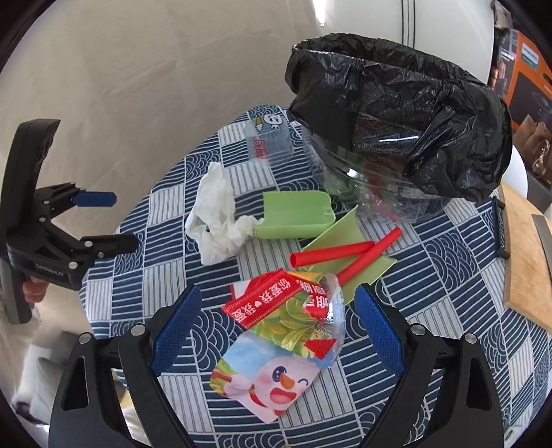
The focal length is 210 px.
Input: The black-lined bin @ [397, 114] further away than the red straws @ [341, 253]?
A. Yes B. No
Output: B
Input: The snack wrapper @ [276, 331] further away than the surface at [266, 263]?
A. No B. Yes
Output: A
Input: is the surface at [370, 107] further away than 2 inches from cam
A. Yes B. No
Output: A
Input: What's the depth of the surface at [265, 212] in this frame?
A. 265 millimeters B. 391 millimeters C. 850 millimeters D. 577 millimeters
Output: A
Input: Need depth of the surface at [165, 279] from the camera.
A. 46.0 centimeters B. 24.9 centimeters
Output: B
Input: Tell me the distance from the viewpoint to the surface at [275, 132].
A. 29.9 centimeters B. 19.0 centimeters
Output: A
